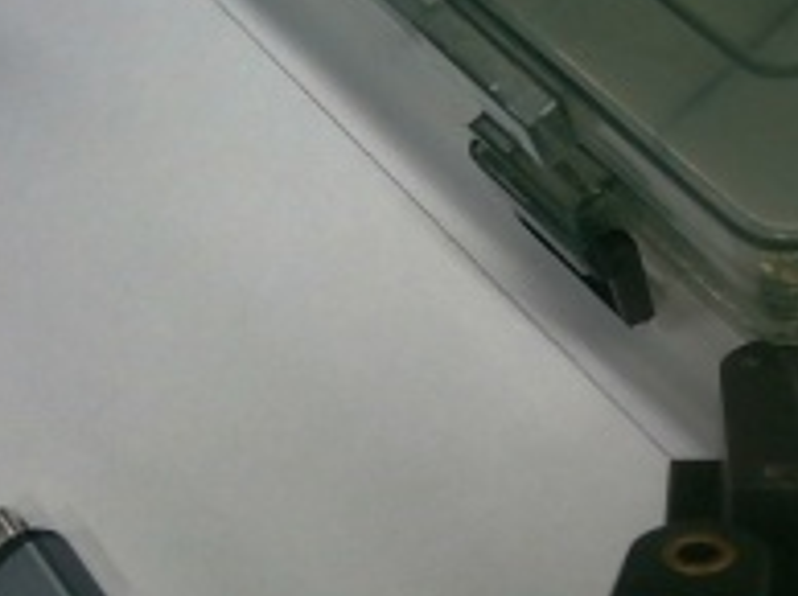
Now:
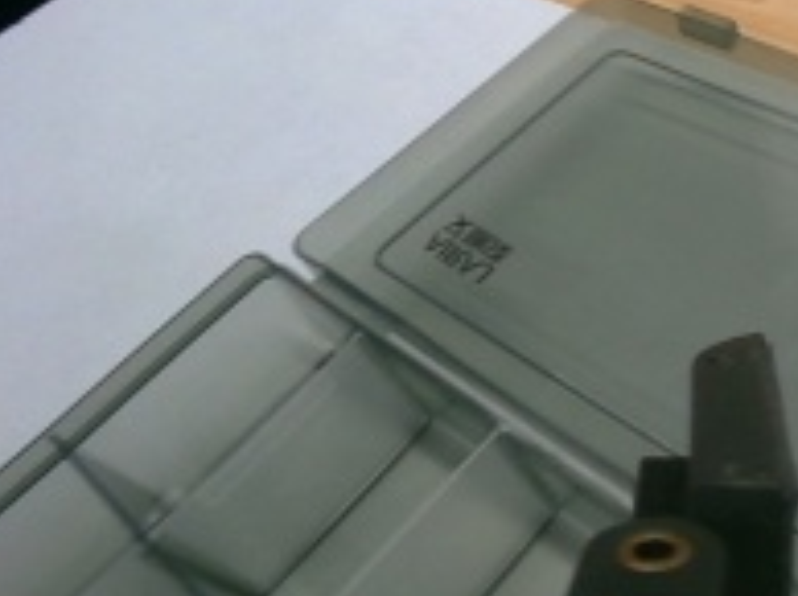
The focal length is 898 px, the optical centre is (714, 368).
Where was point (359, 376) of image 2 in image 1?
moved
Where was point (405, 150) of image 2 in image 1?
out of view
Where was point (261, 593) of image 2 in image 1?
out of view
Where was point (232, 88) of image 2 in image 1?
out of view
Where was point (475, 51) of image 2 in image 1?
out of view
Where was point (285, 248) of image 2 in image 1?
out of view
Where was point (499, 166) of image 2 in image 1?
out of view
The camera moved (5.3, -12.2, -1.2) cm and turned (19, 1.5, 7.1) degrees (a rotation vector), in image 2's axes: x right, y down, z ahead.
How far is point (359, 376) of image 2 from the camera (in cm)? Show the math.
In image 1: it moved, so can't triangulate
Estimated depth: about 21.3 cm
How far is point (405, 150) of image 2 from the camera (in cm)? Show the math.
In image 1: out of view, so can't triangulate
Estimated depth: about 31.0 cm
